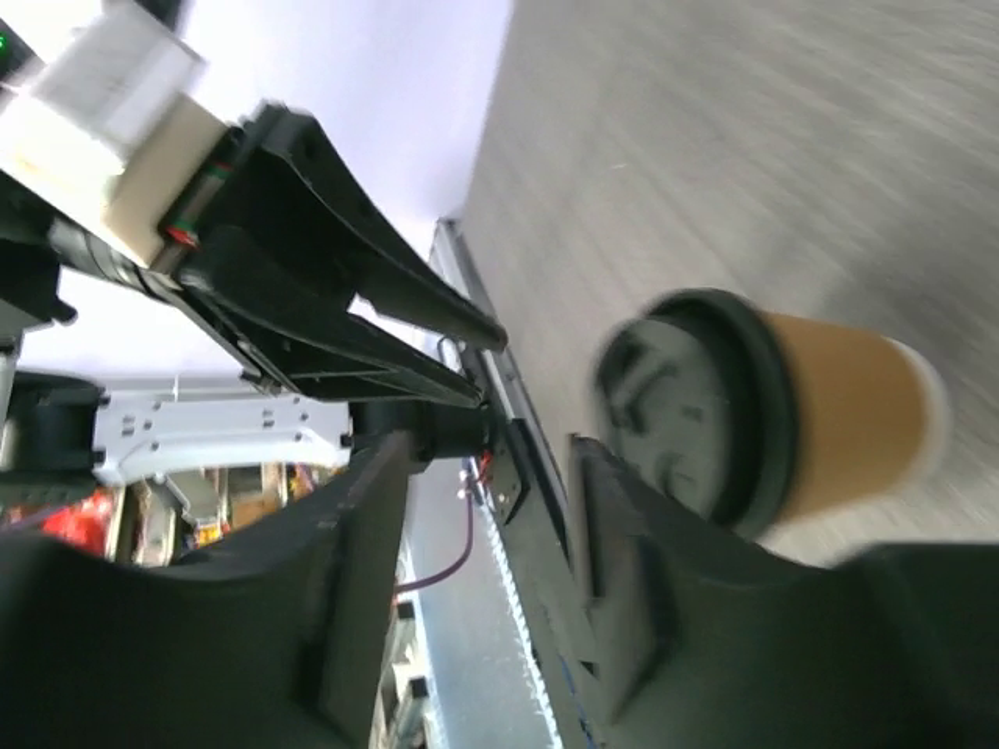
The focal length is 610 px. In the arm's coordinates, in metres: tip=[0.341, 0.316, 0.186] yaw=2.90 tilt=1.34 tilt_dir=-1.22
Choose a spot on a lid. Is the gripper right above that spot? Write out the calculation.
Lid: pixel (695, 397)
Spot straight below the gripper: (705, 444)
Offset right in the picture ~ -0.004 m
Offset up in the picture ~ 0.013 m
Picture right, in the arm's axes = (cos(yaw), sin(yaw)) = (cos(2.90), sin(2.90)) = (-0.971, 0.239)
Picture up, in the arm's axes = (-sin(yaw), cos(yaw)) = (-0.239, -0.971)
Move = offset right * picture right + offset up * picture up = -0.004 * (-0.971, 0.239) + 0.013 * (-0.239, -0.971) = (0.001, -0.014) m
Goal = tip + move = (0.341, 0.316) + (0.001, -0.014) = (0.342, 0.302) m
Distance to move = sqrt(0.001**2 + (-0.014)**2) = 0.014 m
Lined up (within 0.02 m)? 0.014 < 0.02, so yes
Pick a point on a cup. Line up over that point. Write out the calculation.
Cup: pixel (754, 414)
Spot straight below the gripper: (705, 444)
Offset right in the picture ~ 0.011 m
Offset up in the picture ~ 0.009 m
Picture right, in the arm's axes = (cos(yaw), sin(yaw)) = (cos(2.90), sin(2.90)) = (-0.971, 0.239)
Picture up, in the arm's axes = (-sin(yaw), cos(yaw)) = (-0.239, -0.971)
Move = offset right * picture right + offset up * picture up = 0.011 * (-0.971, 0.239) + 0.009 * (-0.239, -0.971) = (-0.013, -0.006) m
Goal = tip + move = (0.341, 0.316) + (-0.013, -0.006) = (0.328, 0.310) m
Distance to move = sqrt((-0.013)**2 + (-0.006)**2) = 0.014 m
Lined up already (within 0.02 m)? 0.014 < 0.02, so yes
